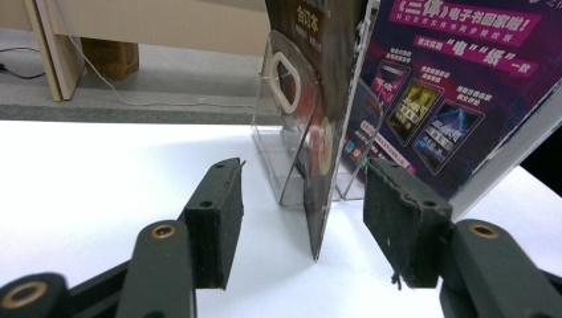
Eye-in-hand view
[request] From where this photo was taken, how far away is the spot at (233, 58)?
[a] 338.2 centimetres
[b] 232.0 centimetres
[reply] b
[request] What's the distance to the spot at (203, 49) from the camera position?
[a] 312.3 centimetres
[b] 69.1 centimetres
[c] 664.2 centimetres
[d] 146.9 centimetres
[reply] d
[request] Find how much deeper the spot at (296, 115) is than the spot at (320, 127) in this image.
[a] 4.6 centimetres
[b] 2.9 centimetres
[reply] a
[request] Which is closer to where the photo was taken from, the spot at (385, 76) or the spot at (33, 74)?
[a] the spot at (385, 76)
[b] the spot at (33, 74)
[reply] a
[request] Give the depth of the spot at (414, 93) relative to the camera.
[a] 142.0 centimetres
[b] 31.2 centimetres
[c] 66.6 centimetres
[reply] b
